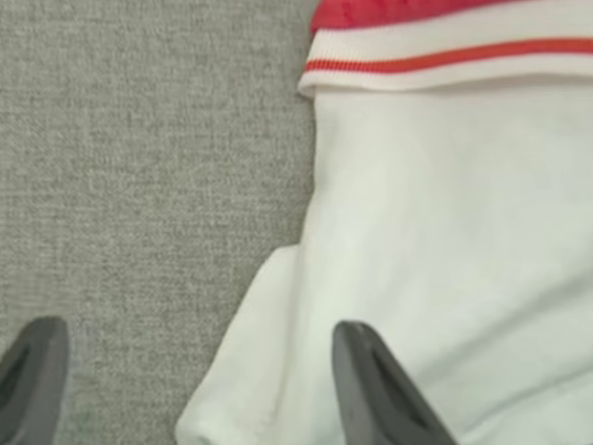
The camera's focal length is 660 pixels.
Q: At what distance from the camera does the point at [554, 92] appear?
A: 14.7cm.
Q: the depth at the white sleeve seen at [504, 246]?
A: 13.7cm.
Q: what depth is the point at [496, 228] at
A: 13.9cm.
